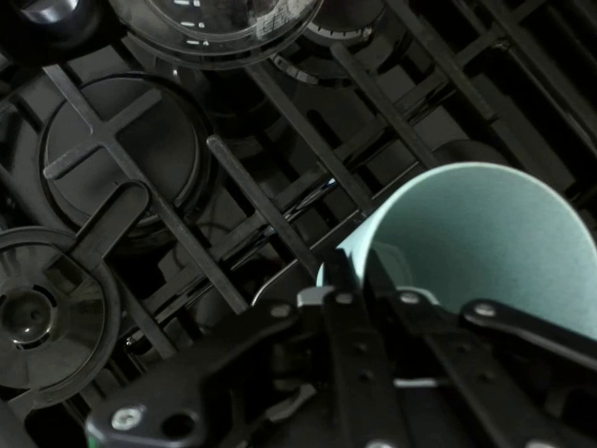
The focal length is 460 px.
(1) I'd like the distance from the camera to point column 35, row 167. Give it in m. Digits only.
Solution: 0.335
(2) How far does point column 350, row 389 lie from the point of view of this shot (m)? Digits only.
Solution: 0.085
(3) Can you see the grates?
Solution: Yep.
